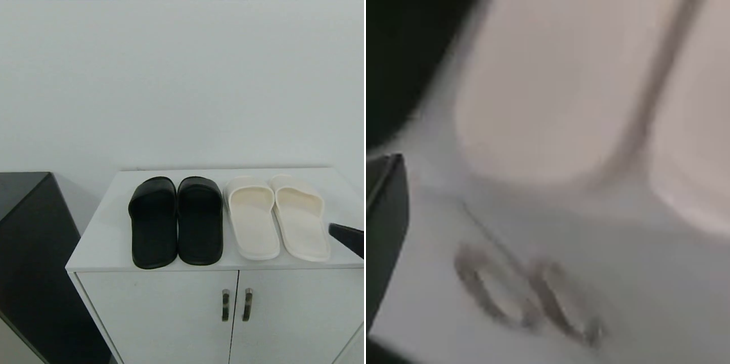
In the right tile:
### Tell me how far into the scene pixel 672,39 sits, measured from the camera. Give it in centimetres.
Around 34.4 cm.

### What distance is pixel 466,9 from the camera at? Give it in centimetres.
Close to 36.5 cm.

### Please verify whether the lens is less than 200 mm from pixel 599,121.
no

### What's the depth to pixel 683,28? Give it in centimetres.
Pixel 683,28 sits about 34.4 cm away.

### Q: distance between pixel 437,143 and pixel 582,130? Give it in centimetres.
My estimate is 8.8 cm.

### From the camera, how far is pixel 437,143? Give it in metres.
It's about 0.381 m away.

